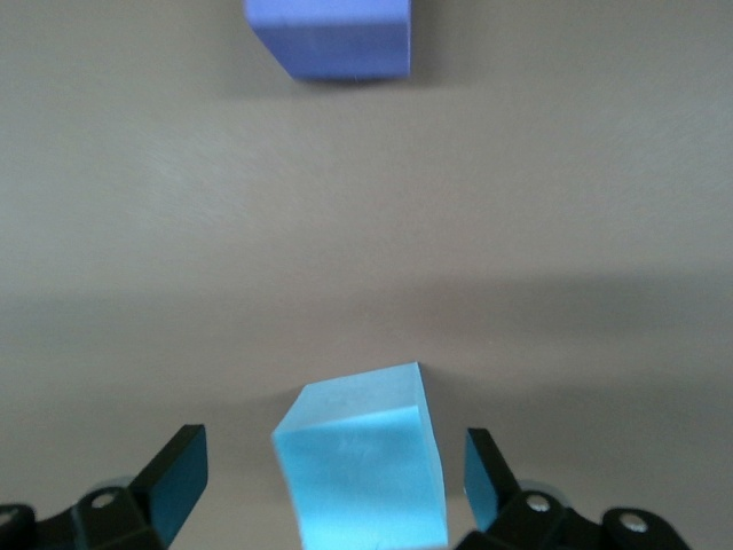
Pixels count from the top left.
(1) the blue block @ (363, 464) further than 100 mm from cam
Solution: yes
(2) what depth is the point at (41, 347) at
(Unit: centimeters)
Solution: About 24.8 cm.
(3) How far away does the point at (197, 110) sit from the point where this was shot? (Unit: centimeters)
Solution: 22.6 cm from the camera.
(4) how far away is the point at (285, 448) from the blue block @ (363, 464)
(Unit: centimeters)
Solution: Roughly 3.1 cm.
